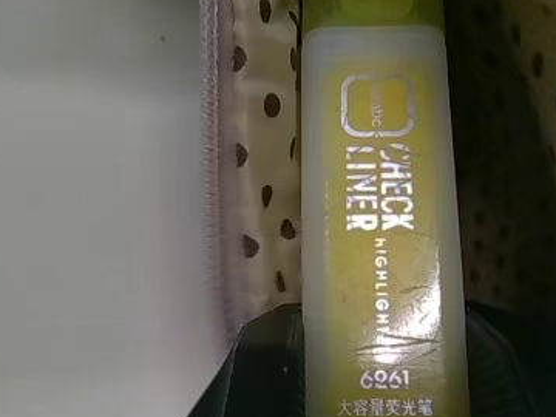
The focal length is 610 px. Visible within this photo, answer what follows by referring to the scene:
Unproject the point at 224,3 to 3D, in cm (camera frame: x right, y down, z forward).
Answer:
(-0.8, -3.2, 9.9)

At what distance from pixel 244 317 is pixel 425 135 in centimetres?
4.0

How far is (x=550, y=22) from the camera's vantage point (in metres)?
0.086

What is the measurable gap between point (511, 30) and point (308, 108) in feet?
0.110

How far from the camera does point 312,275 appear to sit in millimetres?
90

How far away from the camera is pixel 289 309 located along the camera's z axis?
90 millimetres

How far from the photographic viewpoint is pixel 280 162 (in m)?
0.101

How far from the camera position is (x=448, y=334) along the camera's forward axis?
84 millimetres

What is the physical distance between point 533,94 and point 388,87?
0.023 m

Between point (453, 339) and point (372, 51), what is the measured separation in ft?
0.153

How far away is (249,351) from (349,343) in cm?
1.7

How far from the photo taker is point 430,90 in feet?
0.316

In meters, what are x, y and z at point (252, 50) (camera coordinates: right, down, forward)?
(-0.004, -0.025, 0.100)

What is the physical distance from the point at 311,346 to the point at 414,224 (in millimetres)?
24

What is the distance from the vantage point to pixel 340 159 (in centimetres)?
9.3

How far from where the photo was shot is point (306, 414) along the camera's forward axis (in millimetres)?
83

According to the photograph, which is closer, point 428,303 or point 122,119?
point 428,303

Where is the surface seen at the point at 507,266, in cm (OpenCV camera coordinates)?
(4.2, 1.1, 10.8)

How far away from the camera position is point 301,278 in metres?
0.093
